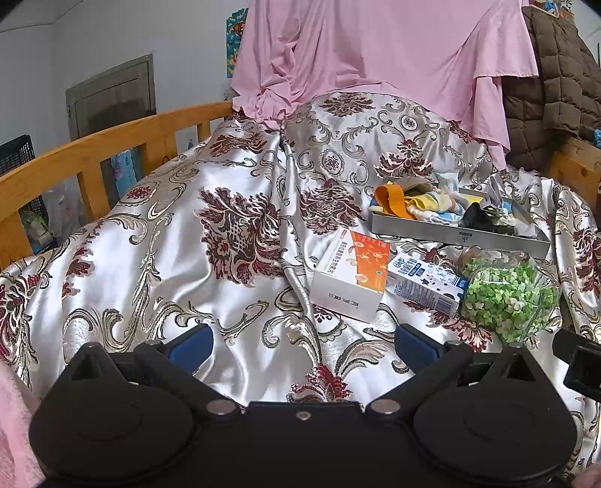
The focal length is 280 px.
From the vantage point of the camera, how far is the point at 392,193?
1.644 feet

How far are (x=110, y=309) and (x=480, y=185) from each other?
815 millimetres

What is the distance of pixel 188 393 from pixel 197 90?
5.110 ft

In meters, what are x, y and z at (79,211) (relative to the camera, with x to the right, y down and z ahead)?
(-1.697, -0.358, 1.598)

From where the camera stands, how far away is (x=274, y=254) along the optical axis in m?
0.385

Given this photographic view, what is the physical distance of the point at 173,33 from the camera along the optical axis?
3.345 feet

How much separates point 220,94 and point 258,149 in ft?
3.010

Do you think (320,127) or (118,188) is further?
(118,188)

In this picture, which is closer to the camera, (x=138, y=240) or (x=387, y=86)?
(x=138, y=240)

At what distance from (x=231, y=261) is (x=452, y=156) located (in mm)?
664

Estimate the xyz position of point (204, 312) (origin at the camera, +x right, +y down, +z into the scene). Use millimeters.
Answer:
(-98, 52, 260)

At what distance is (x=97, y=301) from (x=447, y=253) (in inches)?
19.15

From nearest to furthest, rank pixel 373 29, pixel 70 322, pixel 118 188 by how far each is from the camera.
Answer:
1. pixel 70 322
2. pixel 373 29
3. pixel 118 188

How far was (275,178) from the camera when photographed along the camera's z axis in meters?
0.511

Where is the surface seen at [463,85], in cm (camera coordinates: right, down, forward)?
(64.4, -70.6, 84.3)

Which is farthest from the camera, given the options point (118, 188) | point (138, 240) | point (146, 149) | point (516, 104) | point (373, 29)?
point (118, 188)

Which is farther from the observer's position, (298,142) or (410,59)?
(410,59)

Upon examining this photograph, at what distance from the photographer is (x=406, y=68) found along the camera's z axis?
3.003 ft

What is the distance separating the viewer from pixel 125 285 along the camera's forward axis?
26.7cm

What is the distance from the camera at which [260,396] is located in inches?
8.53

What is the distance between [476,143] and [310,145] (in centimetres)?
53.0

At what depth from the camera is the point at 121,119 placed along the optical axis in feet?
4.397

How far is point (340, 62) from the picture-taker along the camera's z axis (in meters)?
0.989
